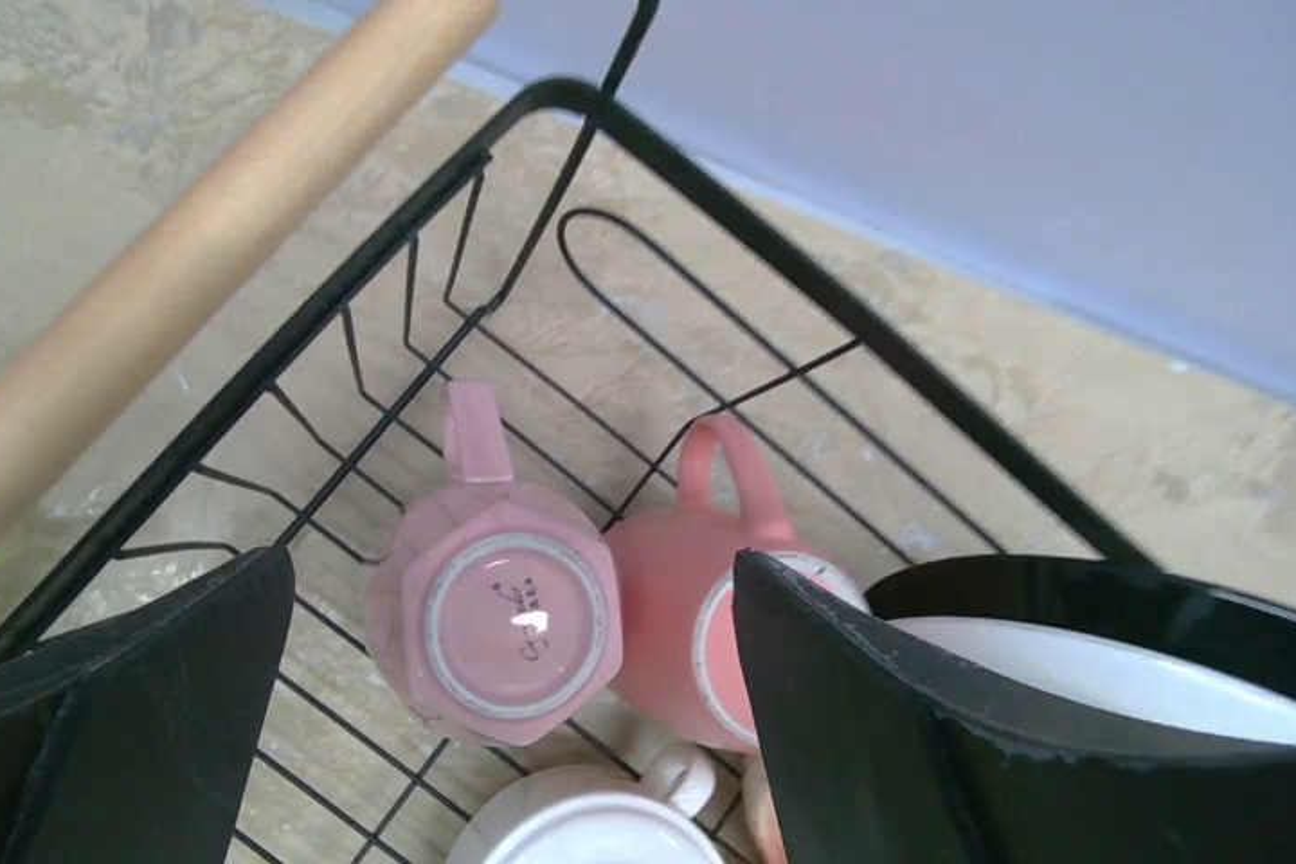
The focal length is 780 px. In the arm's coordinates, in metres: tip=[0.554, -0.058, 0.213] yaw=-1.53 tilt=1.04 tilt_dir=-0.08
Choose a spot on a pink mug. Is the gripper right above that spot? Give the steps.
Pink mug: at (492, 616)
Where the gripper would land: (474, 568)
Offset right in the picture ≈ 0.006 m
Offset up in the picture ≈ -0.012 m
Picture right, in the arm's axes = (cos(yaw), sin(yaw)) = (cos(-1.53), sin(-1.53)) = (0.041, -0.999)
Picture up, in the arm's axes = (-sin(yaw), cos(yaw)) = (0.999, 0.041)
Move = offset right · picture right + offset up · picture up = 0.006 · (0.041, -0.999) + (-0.012) · (0.999, 0.041) = (-0.012, -0.006) m
New position = tip + move = (0.554, -0.058) + (-0.012, -0.006) = (0.542, -0.064) m
Distance to move = √((-0.012)² + (-0.006)²) = 0.013 m
Lined up (within 0.02 m)? 0.013 < 0.02, so yes
